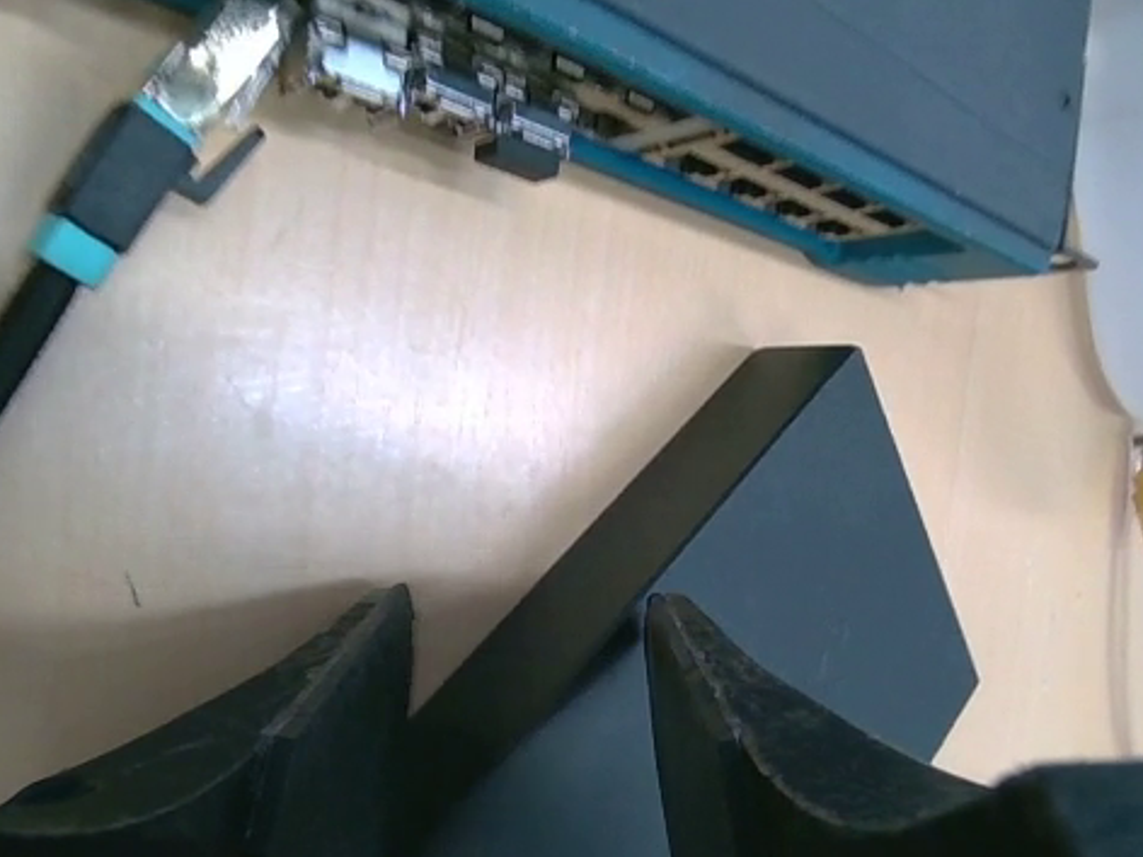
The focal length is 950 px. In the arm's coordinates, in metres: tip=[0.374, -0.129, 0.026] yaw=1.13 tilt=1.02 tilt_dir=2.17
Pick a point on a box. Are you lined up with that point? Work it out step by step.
Box: pixel (802, 567)
Spot straight below the gripper: (474, 596)
Offset right in the picture: about 0.056 m
Offset up in the picture: about 0.003 m
Picture right, in the arm's axes = (cos(yaw), sin(yaw)) = (cos(1.13), sin(1.13)) = (0.427, 0.904)
Picture up, in the arm's axes = (-sin(yaw), cos(yaw)) = (-0.904, 0.427)
Move = offset right * picture right + offset up * picture up = 0.056 * (0.427, 0.904) + 0.003 * (-0.904, 0.427) = (0.021, 0.052) m
New position = tip + move = (0.374, -0.129) + (0.021, 0.052) = (0.395, -0.077) m
Length of the move = sqrt(0.021^2 + 0.052^2) = 0.056 m
Lined up (within 0.02 m)? 0.056 >= 0.02, so no
